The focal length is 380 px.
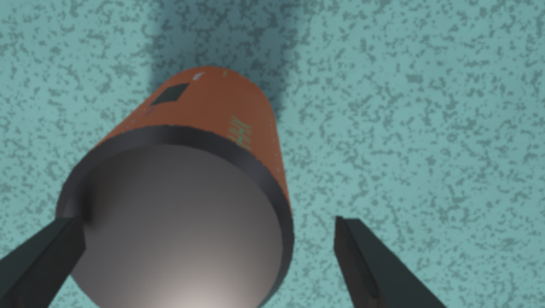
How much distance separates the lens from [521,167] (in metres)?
0.23

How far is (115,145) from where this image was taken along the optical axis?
0.10 m

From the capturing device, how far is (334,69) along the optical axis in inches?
8.12

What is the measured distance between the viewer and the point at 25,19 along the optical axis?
0.19 m

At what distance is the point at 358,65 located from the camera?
0.676 feet

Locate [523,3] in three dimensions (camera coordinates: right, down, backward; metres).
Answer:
(0.128, -0.078, -0.198)

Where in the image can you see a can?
(185, 208)

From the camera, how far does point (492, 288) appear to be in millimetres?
267

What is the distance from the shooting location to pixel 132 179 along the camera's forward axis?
0.346 feet

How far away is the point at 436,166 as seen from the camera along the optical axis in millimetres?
231
